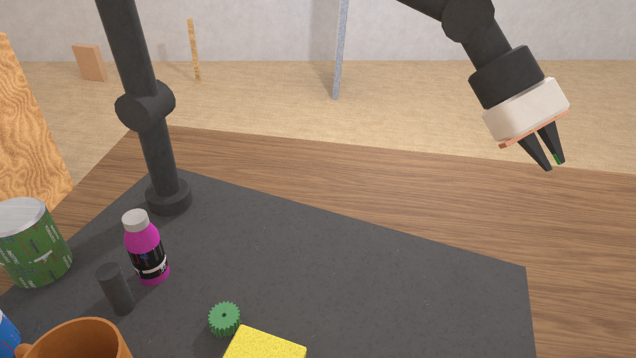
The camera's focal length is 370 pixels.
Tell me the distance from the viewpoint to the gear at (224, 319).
47.1 centimeters

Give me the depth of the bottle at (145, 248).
48.0 centimeters

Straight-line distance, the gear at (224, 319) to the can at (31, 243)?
26.3 centimeters

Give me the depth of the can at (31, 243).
47.0 centimeters

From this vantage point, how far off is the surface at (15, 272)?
48.4 centimeters

